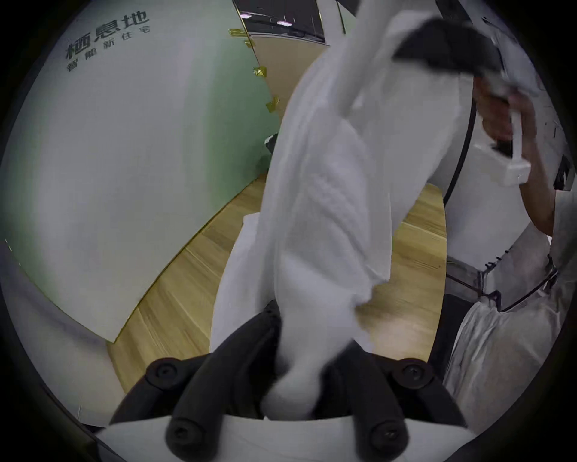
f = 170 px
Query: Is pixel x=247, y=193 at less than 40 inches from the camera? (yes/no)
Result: yes
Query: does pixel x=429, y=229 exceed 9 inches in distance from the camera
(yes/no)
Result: yes
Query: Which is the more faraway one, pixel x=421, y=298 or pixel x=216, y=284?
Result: pixel x=216, y=284
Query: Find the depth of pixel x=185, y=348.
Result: about 11.6 inches
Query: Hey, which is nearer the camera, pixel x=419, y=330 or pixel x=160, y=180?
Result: pixel x=419, y=330
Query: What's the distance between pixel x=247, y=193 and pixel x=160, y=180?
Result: about 13.0 inches
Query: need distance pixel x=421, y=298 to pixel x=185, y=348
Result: about 21.7 inches
